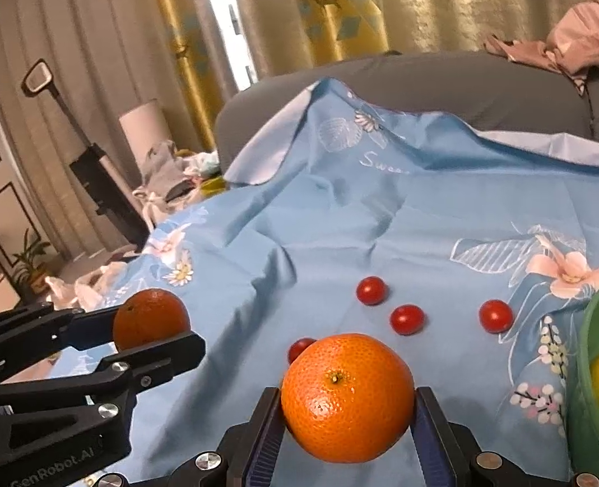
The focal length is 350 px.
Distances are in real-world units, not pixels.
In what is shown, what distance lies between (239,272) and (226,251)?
4.13 inches

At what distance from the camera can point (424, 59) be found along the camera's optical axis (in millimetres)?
558

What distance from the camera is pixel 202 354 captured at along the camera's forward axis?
0.485 ft

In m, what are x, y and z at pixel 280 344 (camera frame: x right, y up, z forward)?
(-0.019, -0.093, 0.312)

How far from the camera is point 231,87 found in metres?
1.058

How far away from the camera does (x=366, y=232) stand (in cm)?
37.9

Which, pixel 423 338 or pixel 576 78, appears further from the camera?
pixel 576 78

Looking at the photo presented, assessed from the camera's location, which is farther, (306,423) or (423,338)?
(423,338)

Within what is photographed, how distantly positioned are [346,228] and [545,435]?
0.301m

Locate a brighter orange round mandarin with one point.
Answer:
(349,399)

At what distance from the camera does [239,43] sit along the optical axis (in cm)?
103.0

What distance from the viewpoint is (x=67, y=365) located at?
38.6 centimetres

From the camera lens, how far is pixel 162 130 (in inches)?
44.77

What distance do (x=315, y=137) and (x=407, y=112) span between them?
0.167 meters

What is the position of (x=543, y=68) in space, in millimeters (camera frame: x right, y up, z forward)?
(403, 336, 441)

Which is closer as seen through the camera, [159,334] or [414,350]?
[159,334]

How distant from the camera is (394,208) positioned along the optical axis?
44.0 centimetres

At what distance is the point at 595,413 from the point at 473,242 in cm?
22.6
